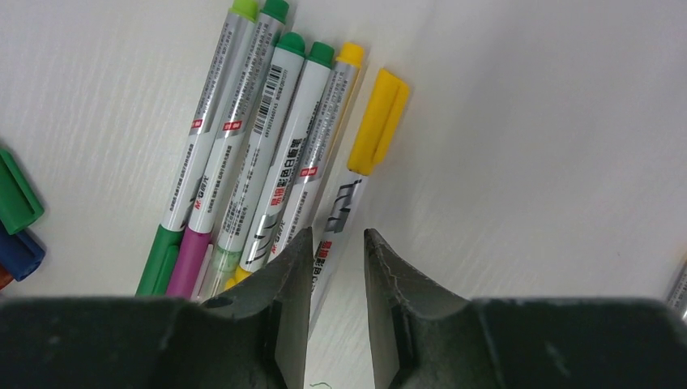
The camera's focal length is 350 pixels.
> Where's the blue cap at x=22, y=254 relative to the claw, left or right?
Left
> State the lateral offset of the yellow-ended pen at x=385, y=105 with respect to the gripper tips. (in cm)
Right 1.8 centimeters
> How far are the tips of the gripper jaws from the green cap at x=321, y=56? (in cm)
About 7.2 centimeters
